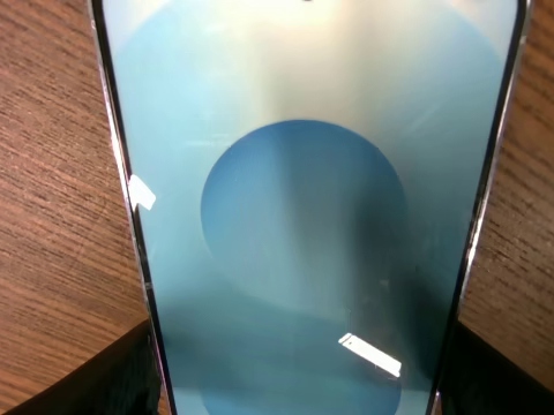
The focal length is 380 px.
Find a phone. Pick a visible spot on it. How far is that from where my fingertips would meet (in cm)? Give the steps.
Where the fingertips would meet: at (301, 341), depth ≈ 9.5 cm
Phone: at (306, 111), depth ≈ 7.2 cm
Forward = object depth - fingertip depth = 7.2 - 9.5 = -2.3 cm
Right of the fingertips ≈ 0.1 cm
Down from the fingertips ≈ -5.2 cm
Straight-line distance = √(forward² + right² + down²) = √((-2.3)² + 0.1² + (-5.2)²) = 5.7 cm
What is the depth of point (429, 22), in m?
0.066
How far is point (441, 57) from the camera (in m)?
0.069
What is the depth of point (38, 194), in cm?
8.2
